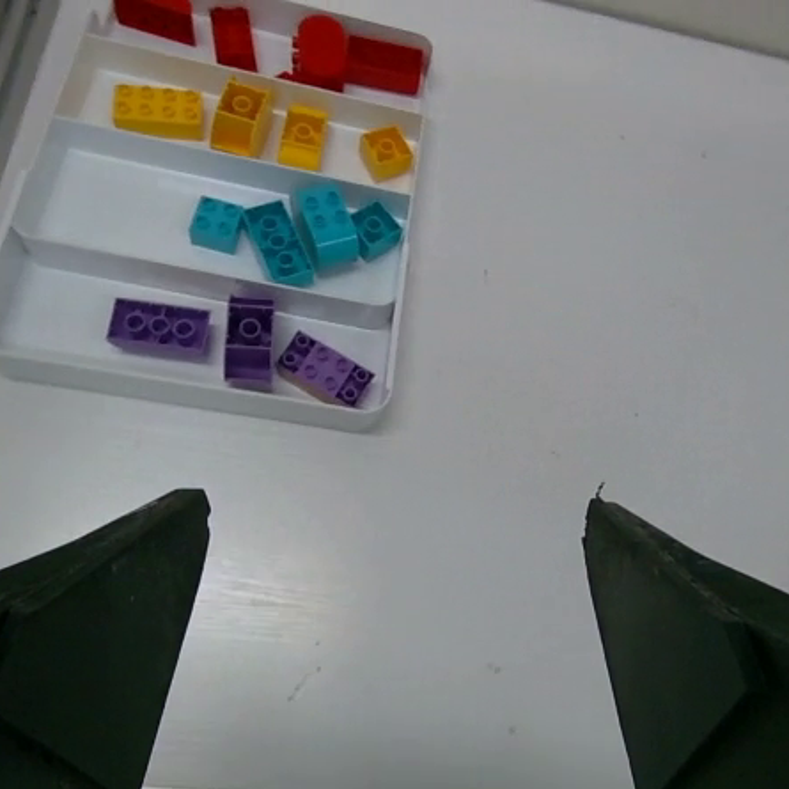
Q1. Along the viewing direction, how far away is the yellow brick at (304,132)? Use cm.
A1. around 54.2 cm

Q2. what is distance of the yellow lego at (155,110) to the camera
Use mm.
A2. around 520 mm

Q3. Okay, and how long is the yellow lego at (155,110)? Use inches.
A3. around 2.5 in

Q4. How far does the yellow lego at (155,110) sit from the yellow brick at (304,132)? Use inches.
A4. around 4.4 in

